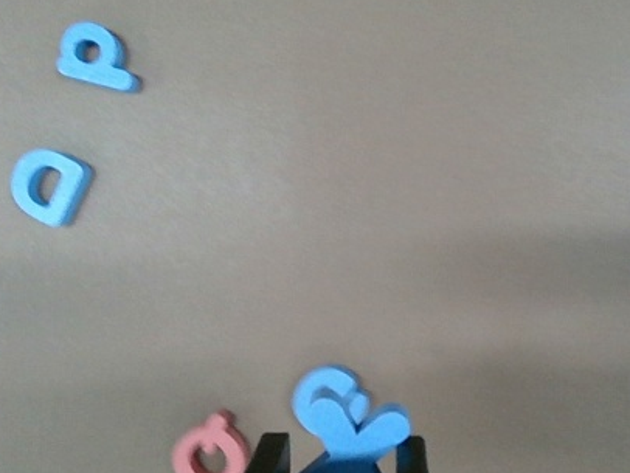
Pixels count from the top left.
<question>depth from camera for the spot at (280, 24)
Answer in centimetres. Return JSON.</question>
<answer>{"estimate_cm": 27.3}</answer>
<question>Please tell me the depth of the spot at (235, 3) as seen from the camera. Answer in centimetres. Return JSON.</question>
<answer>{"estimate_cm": 27.4}</answer>
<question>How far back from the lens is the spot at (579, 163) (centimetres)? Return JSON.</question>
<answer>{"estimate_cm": 25.9}</answer>
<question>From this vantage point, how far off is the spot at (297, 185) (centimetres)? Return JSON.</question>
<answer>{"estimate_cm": 27.5}</answer>
